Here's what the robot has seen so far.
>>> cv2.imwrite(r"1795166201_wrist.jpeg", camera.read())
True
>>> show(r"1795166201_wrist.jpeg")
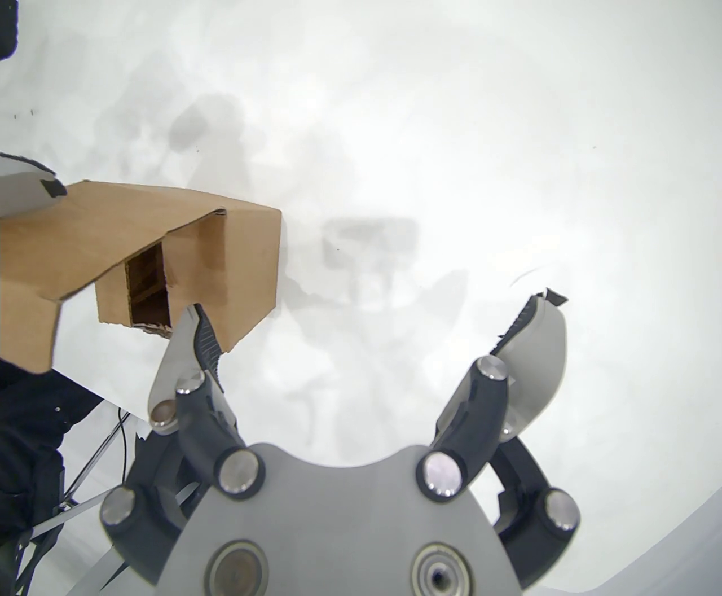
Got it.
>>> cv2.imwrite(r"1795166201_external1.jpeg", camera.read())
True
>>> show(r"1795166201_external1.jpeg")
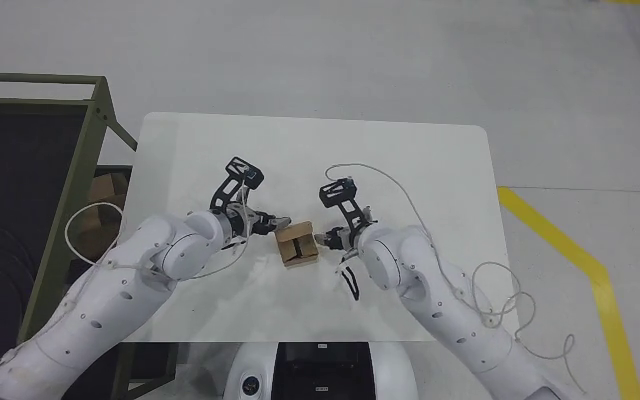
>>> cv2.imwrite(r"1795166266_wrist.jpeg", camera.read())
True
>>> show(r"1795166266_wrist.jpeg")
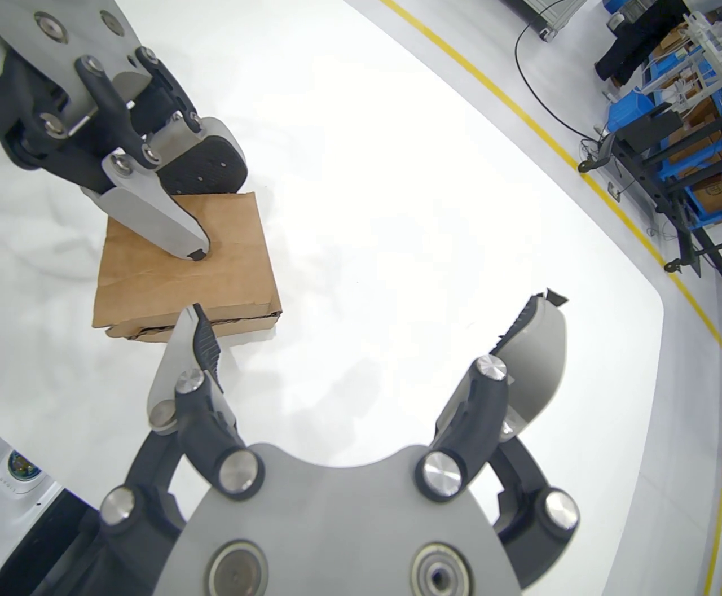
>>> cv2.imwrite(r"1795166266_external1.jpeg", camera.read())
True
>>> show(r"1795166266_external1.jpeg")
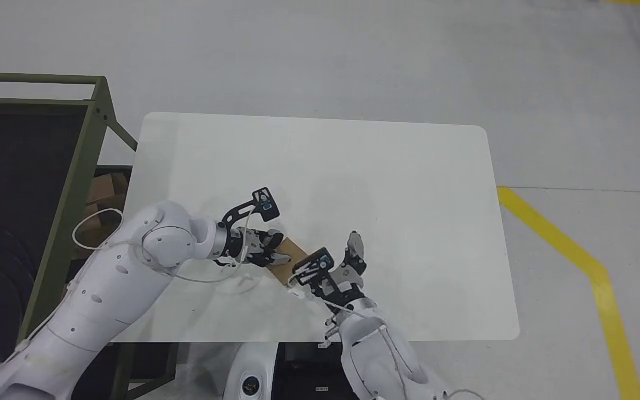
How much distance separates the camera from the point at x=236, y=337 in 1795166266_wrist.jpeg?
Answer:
22.8 centimeters
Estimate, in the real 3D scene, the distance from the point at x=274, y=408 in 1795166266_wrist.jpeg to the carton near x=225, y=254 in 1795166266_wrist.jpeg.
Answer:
14.0 centimeters
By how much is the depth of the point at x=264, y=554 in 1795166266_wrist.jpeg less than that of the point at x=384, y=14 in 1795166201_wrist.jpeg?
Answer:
11.7 centimeters
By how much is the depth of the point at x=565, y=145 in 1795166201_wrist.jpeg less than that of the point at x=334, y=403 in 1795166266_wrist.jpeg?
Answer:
6.9 centimeters
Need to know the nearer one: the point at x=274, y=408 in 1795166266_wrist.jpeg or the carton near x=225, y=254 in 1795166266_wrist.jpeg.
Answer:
the carton near x=225, y=254 in 1795166266_wrist.jpeg
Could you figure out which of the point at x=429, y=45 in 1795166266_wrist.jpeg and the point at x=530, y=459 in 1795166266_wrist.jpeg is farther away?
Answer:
the point at x=429, y=45 in 1795166266_wrist.jpeg
